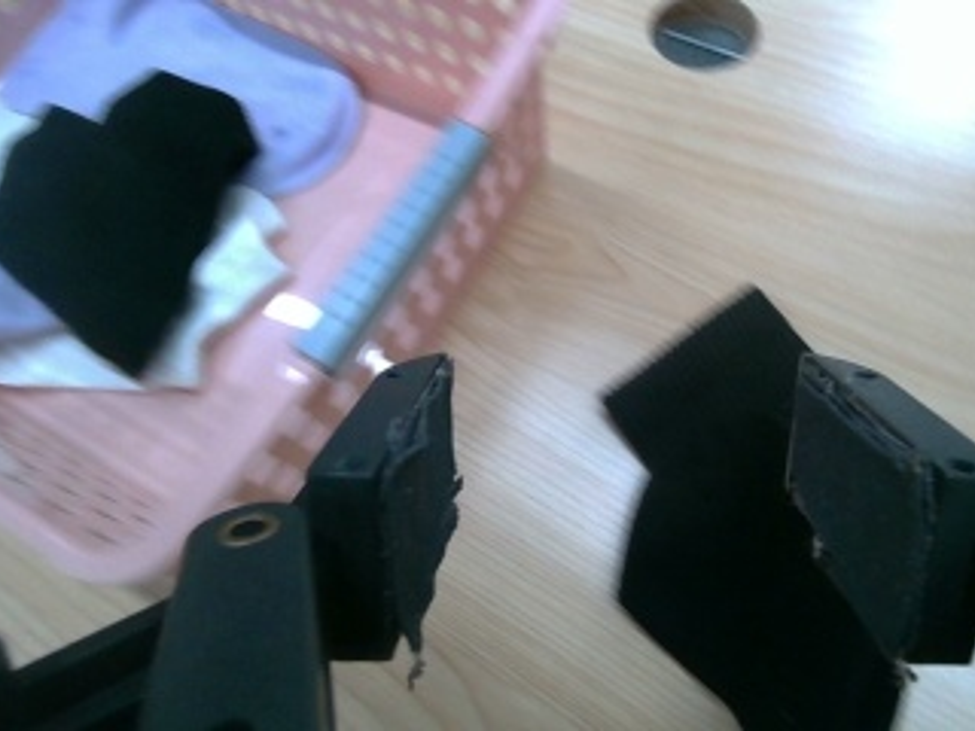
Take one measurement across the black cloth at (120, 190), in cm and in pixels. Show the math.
Physical size ≈ 11.1 cm
Edges: (47, 306), (190, 83)
Size in pixels = √((190 − 47)² + (306 − 83)²) = 265 px
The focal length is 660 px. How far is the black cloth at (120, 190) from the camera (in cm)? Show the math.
Distance from the camera = focal length × physical size / size in pixels = 660 × 11.1 / 265 = 27.6 cm
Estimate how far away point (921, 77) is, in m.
0.29
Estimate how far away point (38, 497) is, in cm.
16.5
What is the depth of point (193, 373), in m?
0.24
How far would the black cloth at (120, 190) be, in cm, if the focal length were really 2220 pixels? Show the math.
Distance from the camera = focal length × physical size / size in pixels = 2220 × 11.1 / 265 = 93.0 cm
